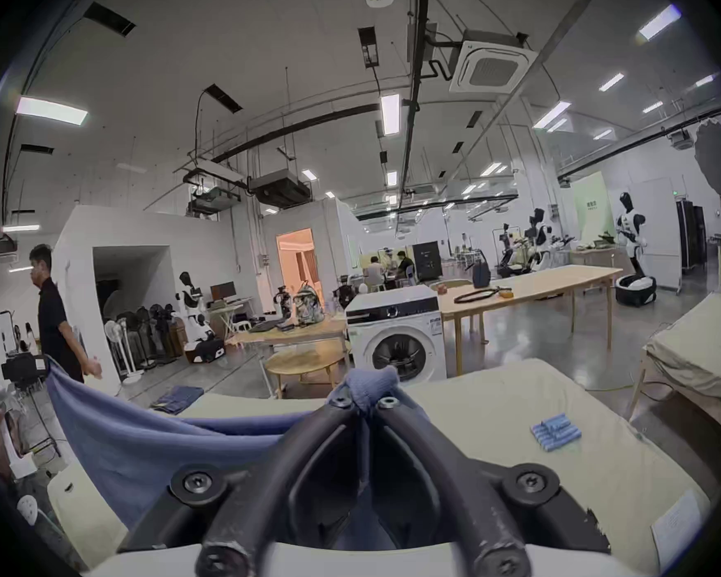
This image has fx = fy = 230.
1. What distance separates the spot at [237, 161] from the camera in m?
Around 5.31 metres.
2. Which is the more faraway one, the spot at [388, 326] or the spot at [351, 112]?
The spot at [351, 112].
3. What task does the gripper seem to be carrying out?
It seems to be handling a piece of blue fabric, perhaps to spread or fold it.
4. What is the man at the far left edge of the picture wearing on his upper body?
A black short-sleeved shirt
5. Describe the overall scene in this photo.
A wide-angle view shows a large, bright indoor workspace with exposed ceiling pipes, strip lights and several humanoid-looking robots standing around. In the foreground, a dark gripper holds blue fabric over a pale covered surface, with a white front-loading appliance and wooden tables beyond it. A few people are also in the room, including a man at the left and others seated farther back.
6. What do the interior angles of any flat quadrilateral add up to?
360 degrees
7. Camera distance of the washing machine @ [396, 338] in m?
Around 1.46 metres.
